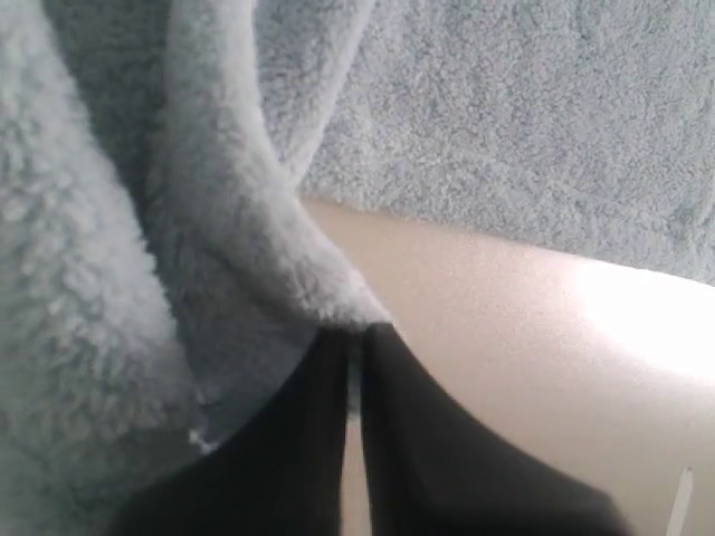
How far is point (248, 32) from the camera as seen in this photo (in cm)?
10.5

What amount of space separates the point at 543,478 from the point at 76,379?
70 mm

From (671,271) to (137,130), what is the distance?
23.7 cm

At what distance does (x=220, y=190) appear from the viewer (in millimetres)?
104

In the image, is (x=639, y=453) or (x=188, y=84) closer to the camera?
(x=188, y=84)

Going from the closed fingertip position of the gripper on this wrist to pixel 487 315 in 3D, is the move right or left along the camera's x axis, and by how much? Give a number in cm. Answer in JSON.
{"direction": "right", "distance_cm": 4.4}

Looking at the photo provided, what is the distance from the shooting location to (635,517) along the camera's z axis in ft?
0.912

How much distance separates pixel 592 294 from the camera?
0.738ft

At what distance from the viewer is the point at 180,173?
4.12 inches

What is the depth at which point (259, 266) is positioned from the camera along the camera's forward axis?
0.110 metres

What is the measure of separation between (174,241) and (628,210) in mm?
183

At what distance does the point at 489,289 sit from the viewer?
0.189 meters

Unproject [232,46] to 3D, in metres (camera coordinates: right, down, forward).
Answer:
(-0.022, -0.036, 0.101)

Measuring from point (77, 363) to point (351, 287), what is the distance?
54 millimetres

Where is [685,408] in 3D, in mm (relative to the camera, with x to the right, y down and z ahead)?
(173, 86, 291)

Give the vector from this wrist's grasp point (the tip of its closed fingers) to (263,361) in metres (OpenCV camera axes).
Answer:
(-0.022, -0.006, 0.003)

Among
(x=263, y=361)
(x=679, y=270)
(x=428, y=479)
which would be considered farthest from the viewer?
(x=679, y=270)

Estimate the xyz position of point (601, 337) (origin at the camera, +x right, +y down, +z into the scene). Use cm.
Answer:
(10.4, 4.0, 23.5)

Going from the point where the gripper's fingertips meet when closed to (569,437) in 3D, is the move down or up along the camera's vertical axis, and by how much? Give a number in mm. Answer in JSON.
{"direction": "down", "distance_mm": 49}

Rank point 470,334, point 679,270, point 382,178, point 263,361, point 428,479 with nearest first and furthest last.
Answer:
point 428,479
point 263,361
point 382,178
point 470,334
point 679,270

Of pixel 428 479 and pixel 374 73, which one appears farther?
pixel 374 73

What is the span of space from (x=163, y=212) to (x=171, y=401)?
0.119 feet

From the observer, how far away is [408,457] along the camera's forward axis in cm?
6.6

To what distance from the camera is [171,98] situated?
0.335ft

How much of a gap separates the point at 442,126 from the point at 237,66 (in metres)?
0.074

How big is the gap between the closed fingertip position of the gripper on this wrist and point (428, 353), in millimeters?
62
